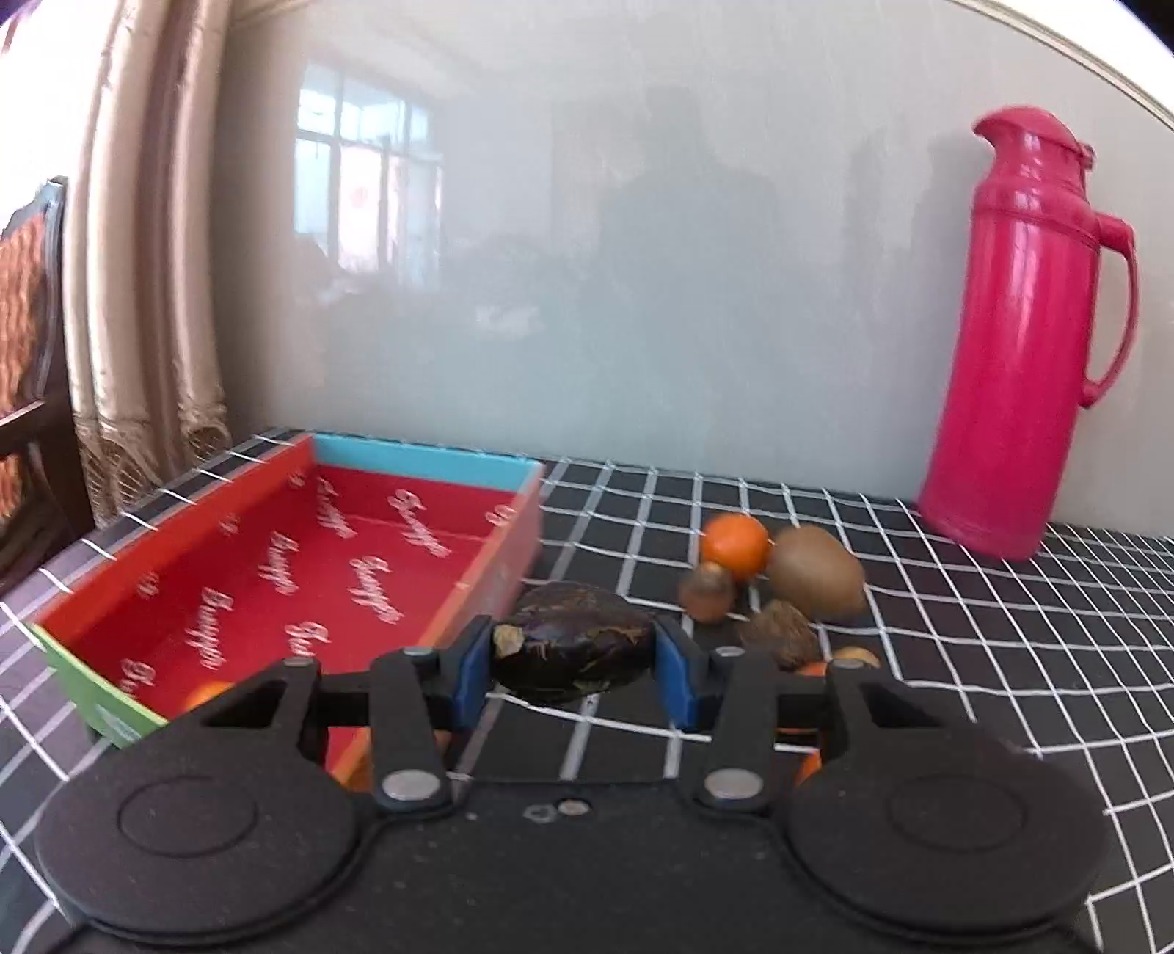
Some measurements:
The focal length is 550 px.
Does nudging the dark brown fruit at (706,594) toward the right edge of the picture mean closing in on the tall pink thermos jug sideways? yes
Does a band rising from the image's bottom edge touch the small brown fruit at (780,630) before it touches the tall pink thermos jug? yes
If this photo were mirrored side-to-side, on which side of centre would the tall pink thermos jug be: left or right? left
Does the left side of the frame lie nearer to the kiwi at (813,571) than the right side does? no
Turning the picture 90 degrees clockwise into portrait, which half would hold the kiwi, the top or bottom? bottom
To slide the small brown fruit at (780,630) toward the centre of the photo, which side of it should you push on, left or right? right
